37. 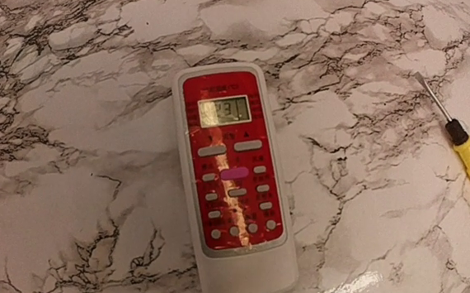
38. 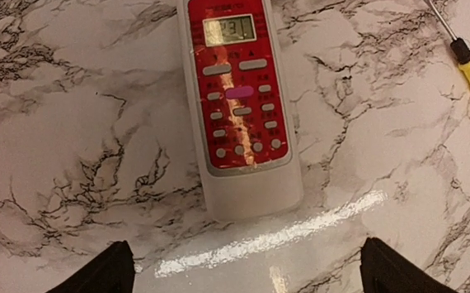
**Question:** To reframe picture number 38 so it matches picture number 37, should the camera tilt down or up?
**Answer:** Up

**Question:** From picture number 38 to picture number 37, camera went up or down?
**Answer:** Up

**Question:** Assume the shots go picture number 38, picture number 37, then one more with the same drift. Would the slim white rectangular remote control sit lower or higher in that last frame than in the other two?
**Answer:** Lower

